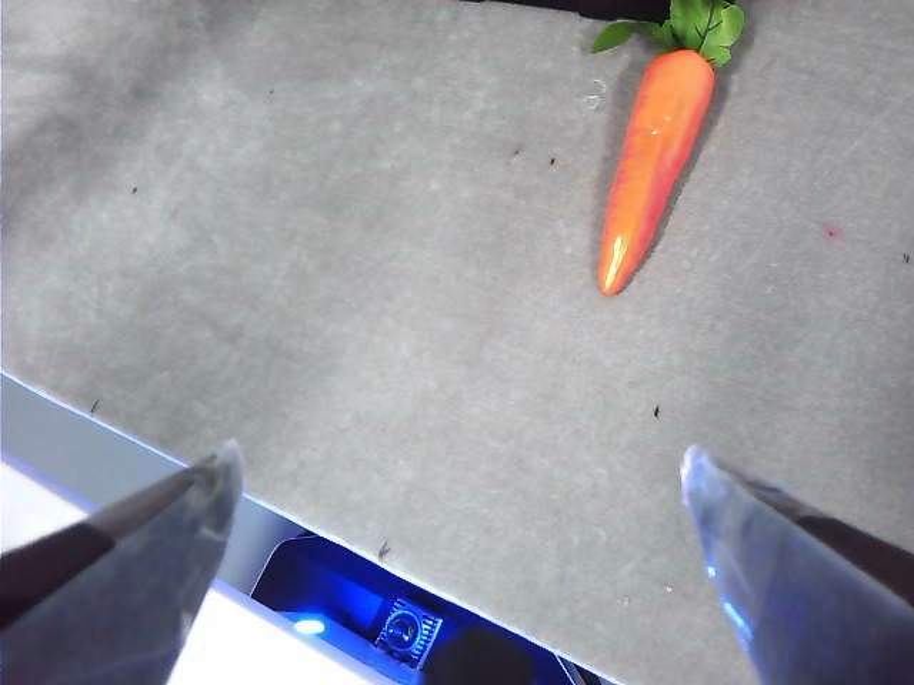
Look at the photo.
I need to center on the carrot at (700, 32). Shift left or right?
right
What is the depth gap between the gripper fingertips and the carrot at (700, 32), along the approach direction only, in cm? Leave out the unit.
28.7
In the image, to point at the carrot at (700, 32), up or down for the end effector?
up
